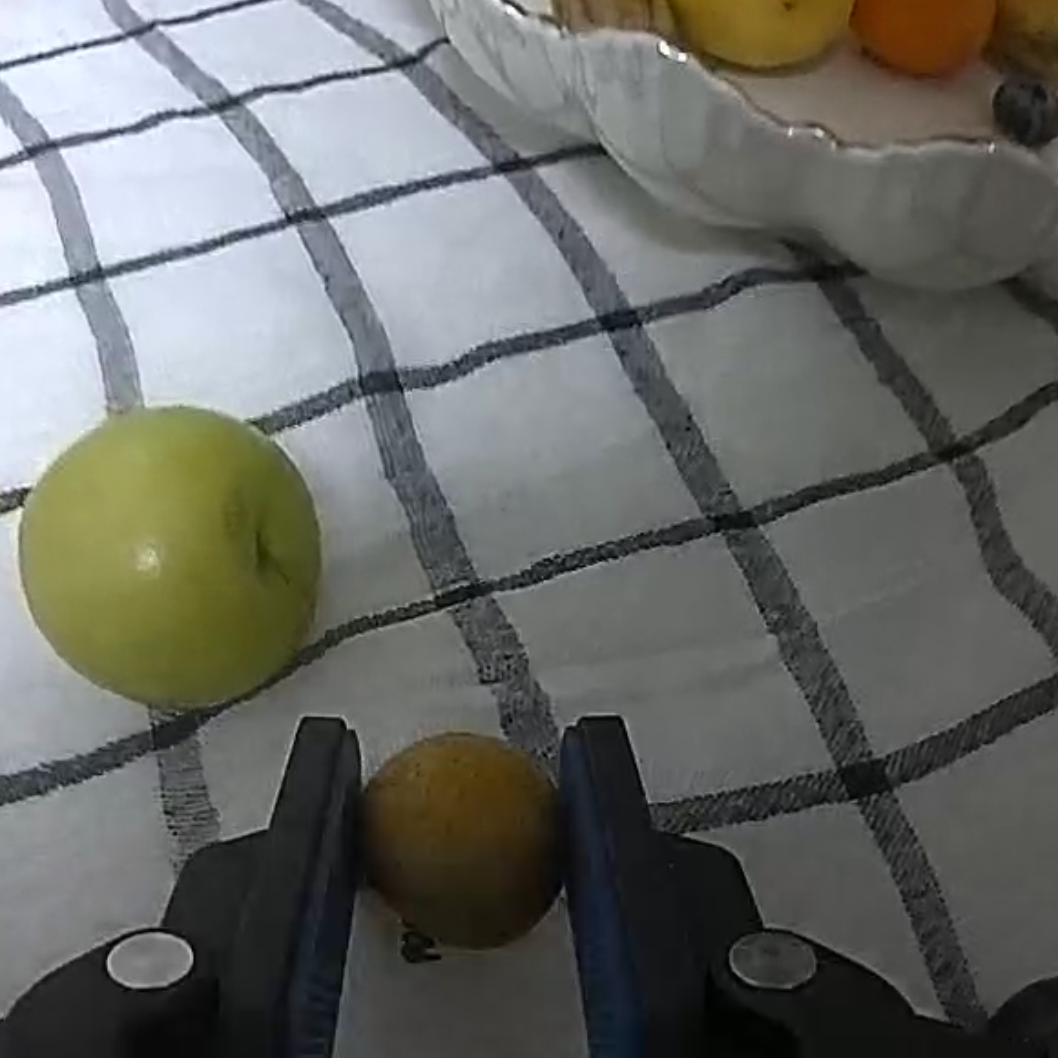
<question>Could you tell me the width of the green apple, in mm? Roughly is fine.</question>
<answer>48</answer>
<question>Q: distance between the small round yellow-brown fruit near <455, 819> and the green apple near <172, 531>, in mm? Roughly is fine.</question>
<answer>71</answer>
<question>Could you check which is nearer to the camera, the checked cloth or the green apple?</question>
<answer>green apple</answer>
